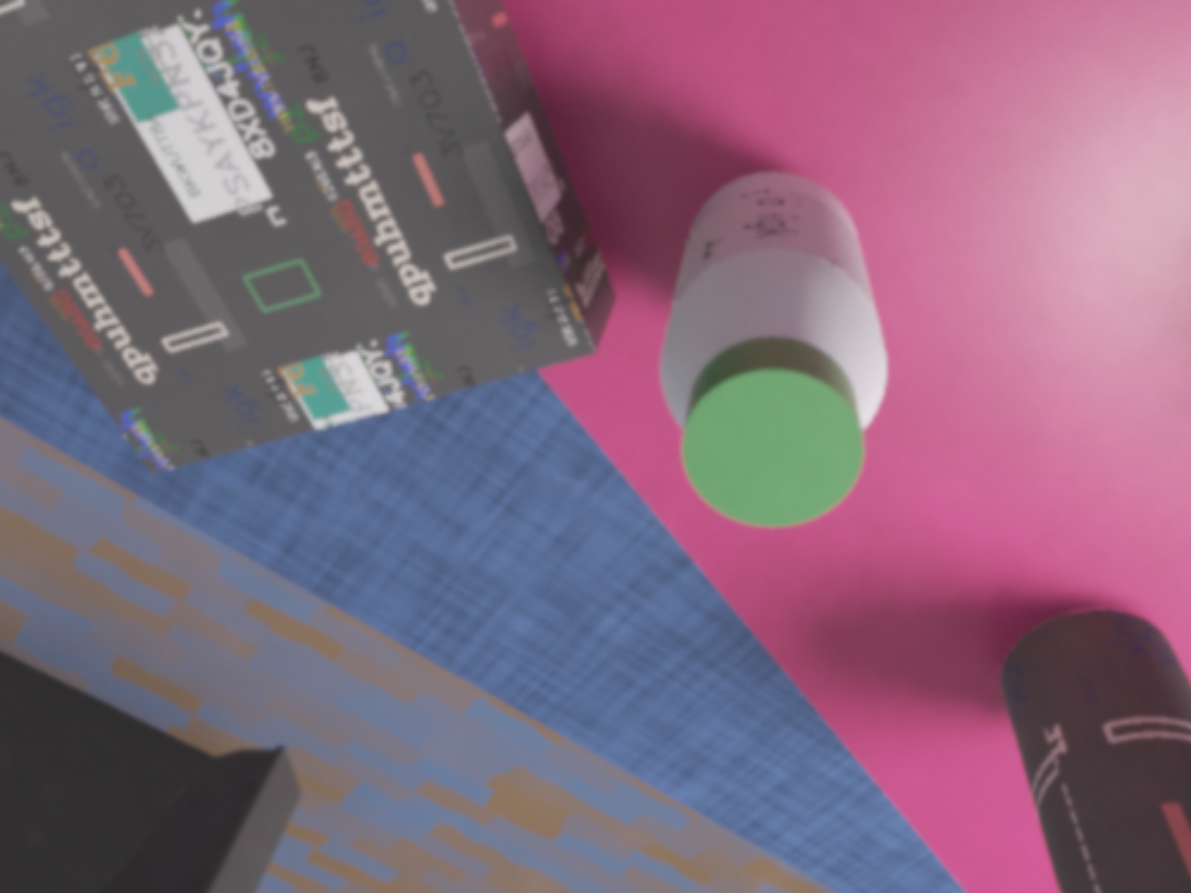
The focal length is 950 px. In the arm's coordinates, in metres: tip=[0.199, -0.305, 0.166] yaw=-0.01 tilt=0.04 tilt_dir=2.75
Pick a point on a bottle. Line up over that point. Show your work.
Bottle: pixel (772, 351)
Where the gripper would land: (753, 421)
Error right in the image ≈ 0.003 m
Error up in the image ≈ 0.009 m
Image right, in the arm's axes = (cos(yaw), sin(yaw)) = (cos(-0.01), sin(-0.01)) = (1.000, -0.010)
Image up, in the arm's axes = (-sin(yaw), cos(yaw)) = (0.010, 1.000)
Move = error right · image right + error up · image up = 0.003 · (1.000, -0.010) + 0.009 · (0.010, 1.000) = (0.003, 0.009) m
New position = tip + move = (0.199, -0.305) + (0.003, 0.009) = (0.202, -0.296) m
Length of the move = √(0.003² + 0.009²) = 0.009 m
Lined up to begin with (within 0.02 m)? 0.009 < 0.02, so yes
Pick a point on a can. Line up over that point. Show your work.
Can: pixel (1130, 820)
Where the gripper would land: (753, 421)
Error right in the image ≈ 0.089 m
Error up in the image ≈ -0.116 m
Image right, in the arm's axes = (cos(yaw), sin(yaw)) = (cos(-0.01), sin(-0.01)) = (1.000, -0.010)
Image up, in the arm's axes = (-sin(yaw), cos(yaw)) = (0.010, 1.000)
Move = error right · image right + error up · image up = 0.089 · (1.000, -0.010) + (-0.116) · (0.010, 1.000) = (0.088, -0.117) m
New position = tip + move = (0.199, -0.305) + (0.088, -0.117) = (0.287, -0.422) m
Length of the move = √(0.088² + (-0.117)²) = 0.146 m
Lined up to begin with (within 0.02 m)? 0.146 ≥ 0.02, so no
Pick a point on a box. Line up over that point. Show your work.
Box: pixel (265, 151)
Where the gripper would land: (753, 421)
Error right in the image ≈ -0.099 m
Error up in the image ≈ 0.029 m
Image right, in the arm's axes = (cos(yaw), sin(yaw)) = (cos(-0.01), sin(-0.01)) = (1.000, -0.010)
Image up, in the arm's axes = (-sin(yaw), cos(yaw)) = (0.010, 1.000)
Move = error right · image right + error up · image up = -0.099 · (1.000, -0.010) + 0.029 · (0.010, 1.000) = (-0.099, 0.030) m
New position = tip + move = (0.199, -0.305) + (-0.099, 0.030) = (0.100, -0.275) m
Length of the move = √((-0.099)² + 0.030²) = 0.103 m
Lined up to begin with (within 0.02 m)? 0.103 ≥ 0.02, so no
